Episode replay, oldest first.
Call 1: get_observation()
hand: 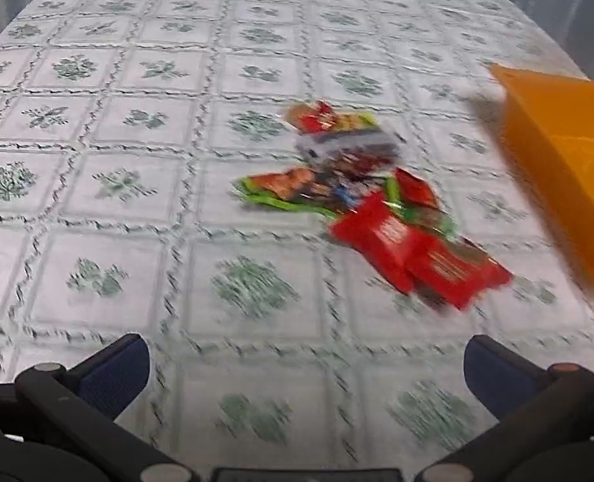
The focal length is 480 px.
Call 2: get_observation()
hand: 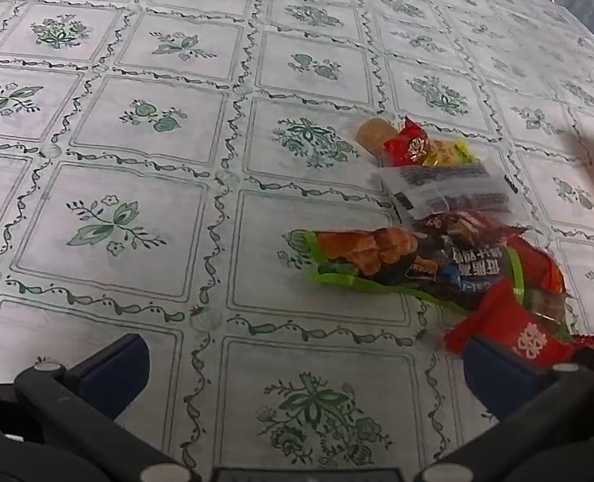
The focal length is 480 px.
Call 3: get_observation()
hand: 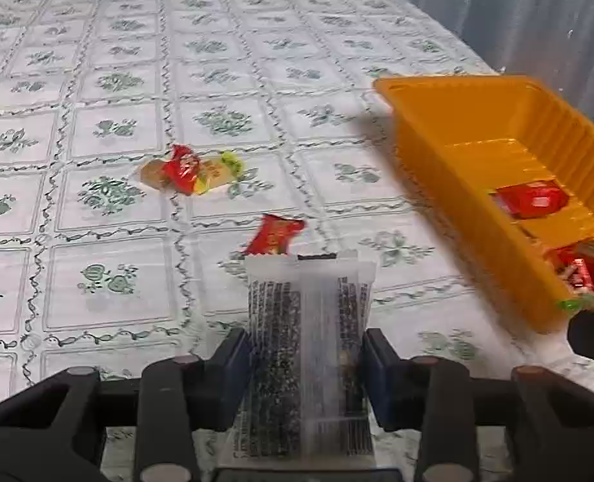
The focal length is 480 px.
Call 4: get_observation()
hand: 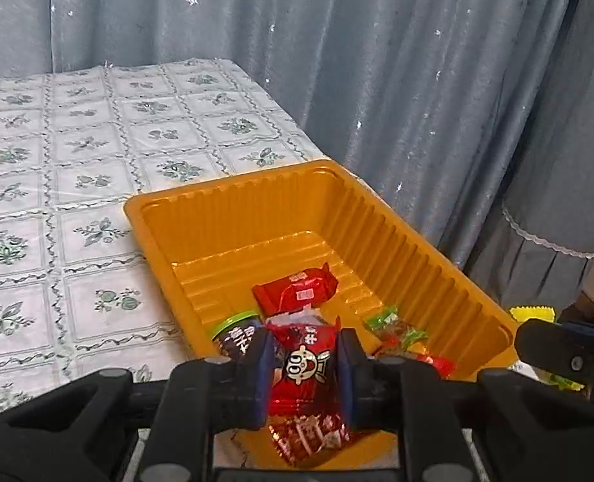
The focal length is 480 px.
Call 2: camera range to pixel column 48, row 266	8 inches
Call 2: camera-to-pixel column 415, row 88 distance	14 inches
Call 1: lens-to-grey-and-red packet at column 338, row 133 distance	16 inches
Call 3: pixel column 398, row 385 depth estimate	4 inches
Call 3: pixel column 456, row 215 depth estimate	14 inches
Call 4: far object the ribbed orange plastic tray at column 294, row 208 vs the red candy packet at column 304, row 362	the ribbed orange plastic tray
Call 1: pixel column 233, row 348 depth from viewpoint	11 inches
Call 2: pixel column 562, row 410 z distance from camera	3 inches
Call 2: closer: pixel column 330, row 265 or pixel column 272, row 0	pixel column 330, row 265
